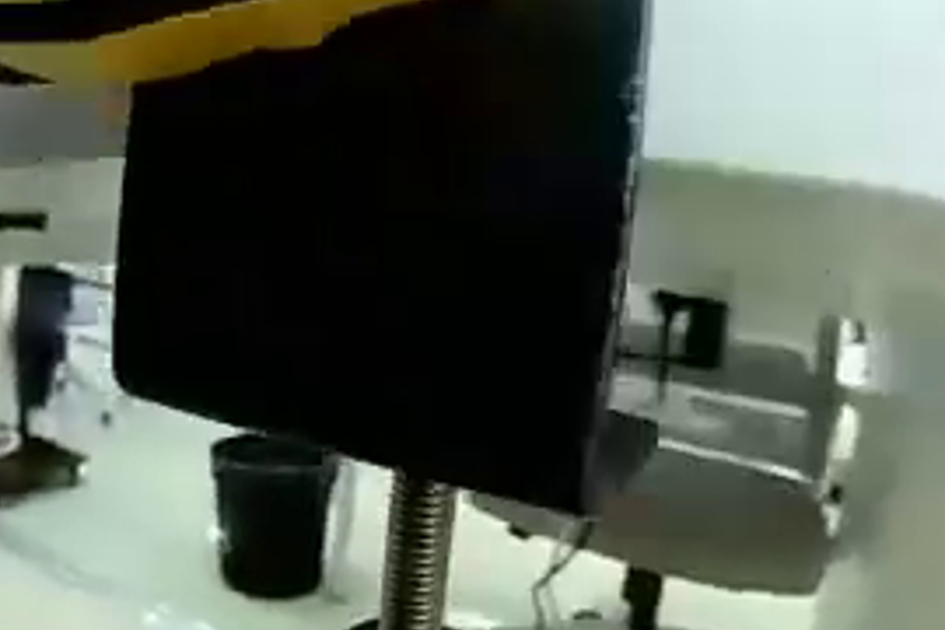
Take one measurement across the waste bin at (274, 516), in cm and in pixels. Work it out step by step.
Real size ≈ 21.7 cm
Edges: (218, 516), (330, 516)
Apparent size = 330 − 218 = 112 px
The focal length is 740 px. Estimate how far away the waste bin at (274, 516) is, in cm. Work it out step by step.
Distance from the camera = focal length × real size / apparent size = 740 × 21.7 / 112 = 143.4 cm
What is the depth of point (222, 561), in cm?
142.6
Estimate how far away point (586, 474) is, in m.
0.048
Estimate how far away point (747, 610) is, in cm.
131.3
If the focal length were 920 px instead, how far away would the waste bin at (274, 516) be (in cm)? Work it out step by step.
Distance from the camera = focal length × real size / apparent size = 920 × 21.7 / 112 = 178.2 cm
